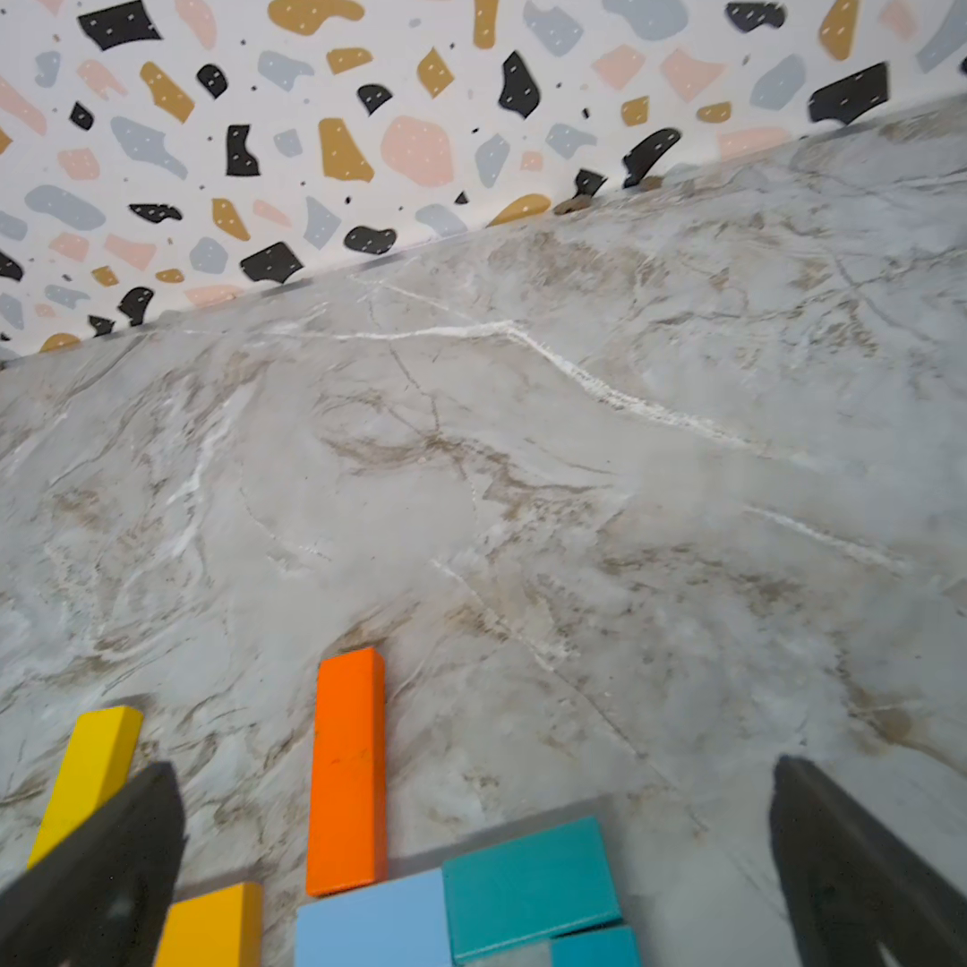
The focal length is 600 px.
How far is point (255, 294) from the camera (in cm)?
57.9
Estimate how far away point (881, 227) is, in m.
0.38
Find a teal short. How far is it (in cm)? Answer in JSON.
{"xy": [530, 885], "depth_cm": 21.6}
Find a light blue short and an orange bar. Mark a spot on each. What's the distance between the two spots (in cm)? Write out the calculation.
Light blue short: pixel (373, 925), depth ≈ 22.1 cm
Orange bar: pixel (346, 773), depth ≈ 25.6 cm
Offset across the image ≈ 3.9 cm
Depth offset = 25.6 - 22.1 = 3.5 cm
Distance = sqrt(offset across the image^2 + depth offset^2) = sqrt(3.9^2 + 3.5^2) = 5.2 cm
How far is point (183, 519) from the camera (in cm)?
39.8
